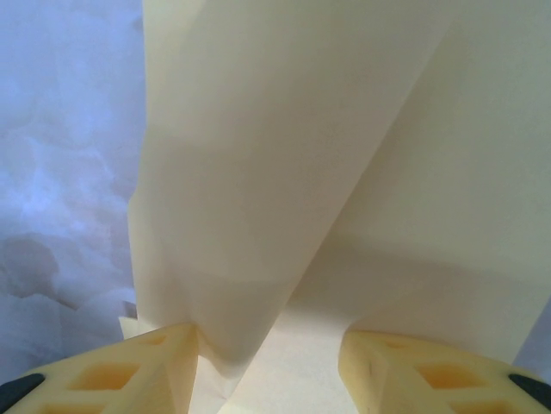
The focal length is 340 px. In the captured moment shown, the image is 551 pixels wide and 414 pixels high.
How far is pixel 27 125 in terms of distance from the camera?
0.090 metres

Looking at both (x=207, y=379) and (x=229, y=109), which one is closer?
(x=229, y=109)

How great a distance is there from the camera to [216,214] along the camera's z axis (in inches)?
3.25

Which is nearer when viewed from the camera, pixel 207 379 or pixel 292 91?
pixel 292 91

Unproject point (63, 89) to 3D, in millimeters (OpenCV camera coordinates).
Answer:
(-52, -30, 82)

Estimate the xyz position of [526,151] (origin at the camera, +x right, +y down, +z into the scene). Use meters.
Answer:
(0.044, -0.010, 0.059)

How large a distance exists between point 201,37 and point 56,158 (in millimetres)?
54

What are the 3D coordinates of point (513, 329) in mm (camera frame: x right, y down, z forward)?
(50, 25, 71)

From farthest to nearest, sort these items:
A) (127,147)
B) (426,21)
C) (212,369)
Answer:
(212,369)
(127,147)
(426,21)

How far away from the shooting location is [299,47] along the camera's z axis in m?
0.064

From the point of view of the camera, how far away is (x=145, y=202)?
8.7 centimetres

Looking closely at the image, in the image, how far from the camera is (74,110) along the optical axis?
8.4cm

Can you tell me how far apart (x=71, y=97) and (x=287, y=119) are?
0.055 meters

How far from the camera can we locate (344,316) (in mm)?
83

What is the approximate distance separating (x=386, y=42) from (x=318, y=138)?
21 millimetres

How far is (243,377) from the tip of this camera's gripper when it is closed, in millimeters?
19

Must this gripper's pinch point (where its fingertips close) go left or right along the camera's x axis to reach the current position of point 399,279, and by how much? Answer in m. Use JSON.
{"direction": "right", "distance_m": 0.027}

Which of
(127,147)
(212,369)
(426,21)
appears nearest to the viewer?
(426,21)

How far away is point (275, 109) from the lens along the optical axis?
70 millimetres

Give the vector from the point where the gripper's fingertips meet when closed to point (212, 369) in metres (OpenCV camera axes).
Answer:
(-0.020, 0.013, 0.010)

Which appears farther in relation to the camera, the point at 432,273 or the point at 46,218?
the point at 46,218

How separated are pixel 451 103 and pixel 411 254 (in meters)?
0.031

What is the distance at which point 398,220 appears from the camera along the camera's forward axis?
7.1cm

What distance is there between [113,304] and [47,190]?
4.0 cm

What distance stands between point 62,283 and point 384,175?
105mm

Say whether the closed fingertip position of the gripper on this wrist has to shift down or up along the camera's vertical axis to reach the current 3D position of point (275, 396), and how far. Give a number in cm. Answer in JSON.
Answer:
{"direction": "down", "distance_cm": 1.9}

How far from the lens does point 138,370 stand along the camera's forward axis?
0.066 meters
